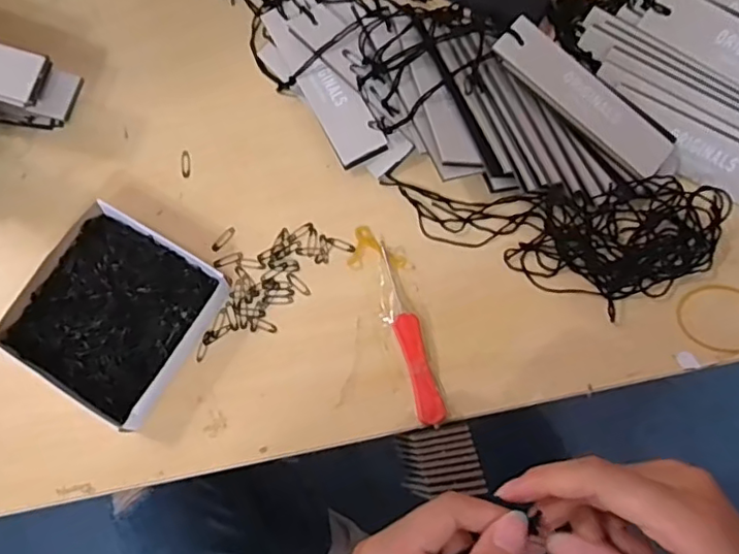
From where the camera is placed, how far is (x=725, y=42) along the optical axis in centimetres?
39.8

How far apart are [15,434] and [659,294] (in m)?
0.393

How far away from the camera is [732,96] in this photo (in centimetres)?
40.0

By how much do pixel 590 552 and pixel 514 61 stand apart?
0.898 feet

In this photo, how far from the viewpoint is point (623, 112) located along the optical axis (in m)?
0.388

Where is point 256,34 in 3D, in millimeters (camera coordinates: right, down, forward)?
(-80, -171, 423)

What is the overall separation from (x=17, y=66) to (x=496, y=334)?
32.9 cm

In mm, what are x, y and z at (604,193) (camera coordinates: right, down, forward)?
(143, -51, 384)

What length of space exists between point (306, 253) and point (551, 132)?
0.568ft

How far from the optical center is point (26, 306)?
1.144ft

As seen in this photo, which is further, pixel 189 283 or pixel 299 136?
pixel 299 136

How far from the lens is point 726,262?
1.277ft

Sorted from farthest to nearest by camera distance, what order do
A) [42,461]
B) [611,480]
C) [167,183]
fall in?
[167,183] > [42,461] > [611,480]

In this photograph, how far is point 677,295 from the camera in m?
0.382

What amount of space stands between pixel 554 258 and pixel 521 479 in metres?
0.153

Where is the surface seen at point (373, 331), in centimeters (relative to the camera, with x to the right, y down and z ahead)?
(0.2, 3.3, 37.2)

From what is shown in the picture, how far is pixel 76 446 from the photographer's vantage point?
349mm

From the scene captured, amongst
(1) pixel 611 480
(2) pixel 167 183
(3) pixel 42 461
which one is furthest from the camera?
(2) pixel 167 183

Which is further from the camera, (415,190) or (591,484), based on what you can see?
(415,190)

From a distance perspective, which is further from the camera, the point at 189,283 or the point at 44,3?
the point at 44,3

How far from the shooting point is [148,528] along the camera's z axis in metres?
0.526

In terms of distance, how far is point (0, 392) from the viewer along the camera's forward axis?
352mm

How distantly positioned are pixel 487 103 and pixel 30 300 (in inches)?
12.07
